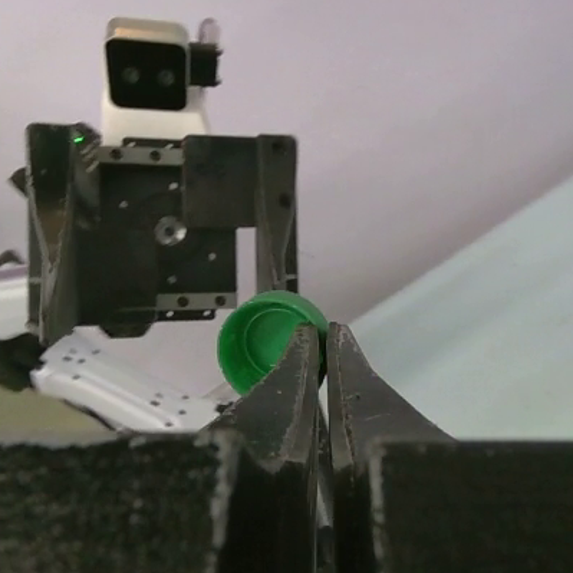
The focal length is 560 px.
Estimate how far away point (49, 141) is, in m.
0.270
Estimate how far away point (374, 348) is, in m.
0.802
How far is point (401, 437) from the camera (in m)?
0.074
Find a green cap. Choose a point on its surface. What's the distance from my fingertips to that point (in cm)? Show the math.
Where the fingertips would meet: pixel (324, 334), depth ~ 14.9 cm
Green cap: pixel (254, 338), depth ~ 15.5 cm
Forward = object depth - fingertip depth = 15.5 - 14.9 = 0.6 cm
Right of the fingertips ~ -1.9 cm
Down from the fingertips ~ 0.2 cm
Straight-line distance = sqrt(forward**2 + right**2 + down**2) = sqrt(0.6**2 + (-1.9)**2 + 0.2**2) = 2.0 cm
